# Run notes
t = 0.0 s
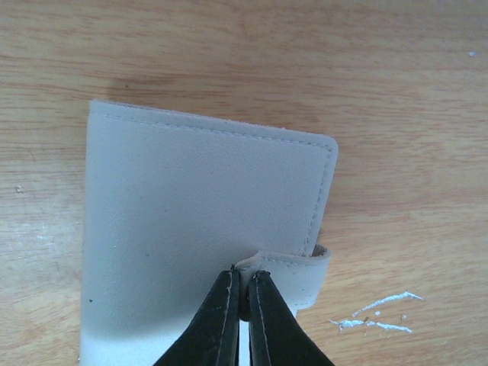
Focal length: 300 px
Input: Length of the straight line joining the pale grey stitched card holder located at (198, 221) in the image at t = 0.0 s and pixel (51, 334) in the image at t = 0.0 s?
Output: I'd say 7.2 centimetres.
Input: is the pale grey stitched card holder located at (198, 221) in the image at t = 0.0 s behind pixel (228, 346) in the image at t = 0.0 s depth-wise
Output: yes
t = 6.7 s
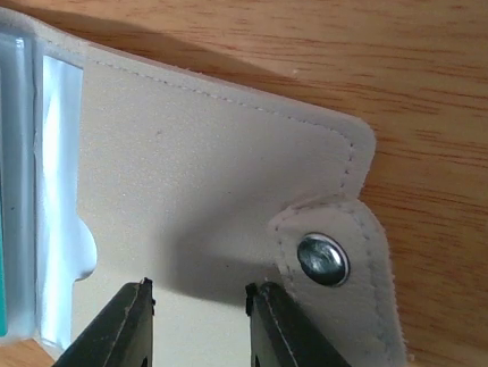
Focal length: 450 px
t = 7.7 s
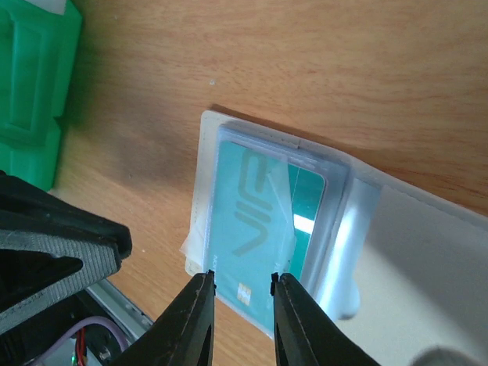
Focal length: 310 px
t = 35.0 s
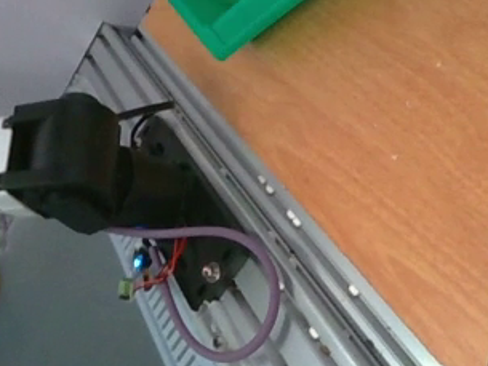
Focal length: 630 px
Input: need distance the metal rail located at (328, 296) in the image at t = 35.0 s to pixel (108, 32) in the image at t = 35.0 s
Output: 45.8 centimetres
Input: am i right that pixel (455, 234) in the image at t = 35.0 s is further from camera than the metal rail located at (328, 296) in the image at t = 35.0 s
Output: no
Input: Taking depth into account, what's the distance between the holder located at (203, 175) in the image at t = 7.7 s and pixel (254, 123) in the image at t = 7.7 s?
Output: Somewhere around 4.9 centimetres.
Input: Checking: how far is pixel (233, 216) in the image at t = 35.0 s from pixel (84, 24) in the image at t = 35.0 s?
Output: Somewhere around 38.3 centimetres.
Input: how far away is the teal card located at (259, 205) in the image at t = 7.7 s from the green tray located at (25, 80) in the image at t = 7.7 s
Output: My estimate is 20.8 centimetres.
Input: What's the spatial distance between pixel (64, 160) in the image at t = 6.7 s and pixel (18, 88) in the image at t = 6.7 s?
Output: I get 1.9 centimetres.
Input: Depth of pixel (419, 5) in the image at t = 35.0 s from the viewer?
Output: Its depth is about 40.0 centimetres.
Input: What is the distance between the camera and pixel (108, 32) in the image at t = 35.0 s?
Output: 72.5 centimetres, roughly.
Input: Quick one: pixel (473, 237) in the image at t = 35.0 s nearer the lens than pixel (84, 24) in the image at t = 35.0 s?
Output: yes
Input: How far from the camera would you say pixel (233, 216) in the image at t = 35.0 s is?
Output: Somewhere near 47.2 centimetres.
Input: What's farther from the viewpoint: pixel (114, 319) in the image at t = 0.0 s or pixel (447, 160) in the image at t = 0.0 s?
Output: That's pixel (447, 160) in the image at t = 0.0 s.
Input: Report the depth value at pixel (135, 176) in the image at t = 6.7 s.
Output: About 9.4 centimetres from the camera.
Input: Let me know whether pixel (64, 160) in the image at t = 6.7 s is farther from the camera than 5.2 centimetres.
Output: yes
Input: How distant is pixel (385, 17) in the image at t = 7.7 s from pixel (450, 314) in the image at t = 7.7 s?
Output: It comes to 10.6 centimetres.
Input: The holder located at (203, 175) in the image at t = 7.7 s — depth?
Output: Its depth is about 17.8 centimetres.
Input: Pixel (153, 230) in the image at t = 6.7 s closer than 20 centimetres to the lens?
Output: yes
